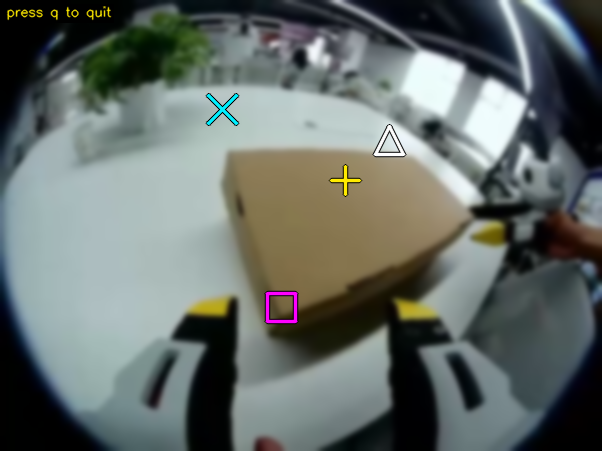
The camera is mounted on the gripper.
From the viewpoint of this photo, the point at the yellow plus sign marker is 19.4 cm away.
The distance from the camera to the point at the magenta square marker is 10.0 cm.
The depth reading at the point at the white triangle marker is 65.8 cm.
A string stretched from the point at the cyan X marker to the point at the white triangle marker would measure 58.8 cm.
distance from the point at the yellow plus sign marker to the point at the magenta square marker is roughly 13.7 cm
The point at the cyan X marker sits 50.7 cm from the camera.
